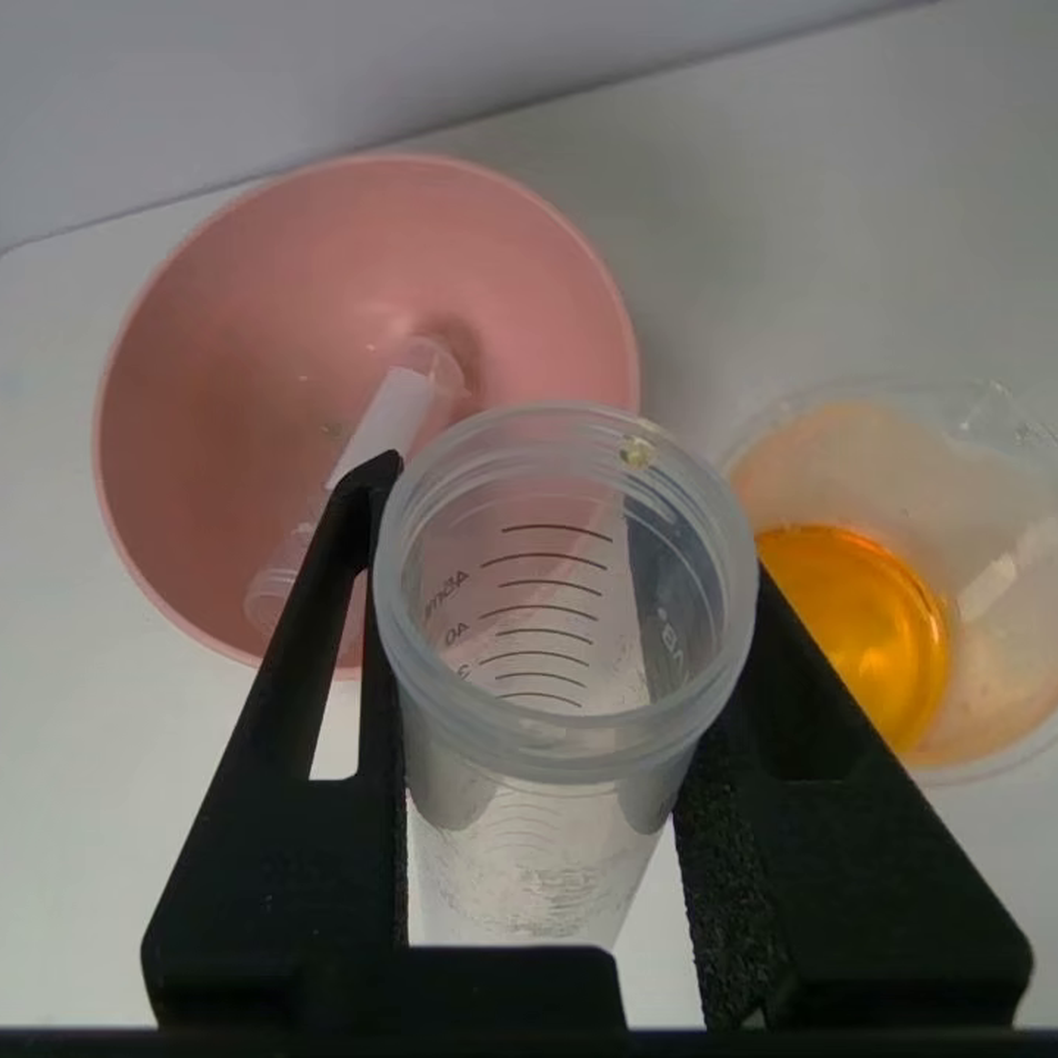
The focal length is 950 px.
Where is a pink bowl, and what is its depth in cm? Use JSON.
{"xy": [385, 247], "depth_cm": 29.3}
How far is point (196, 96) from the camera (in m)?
0.321
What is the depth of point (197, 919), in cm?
6.7
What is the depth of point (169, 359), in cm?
28.7
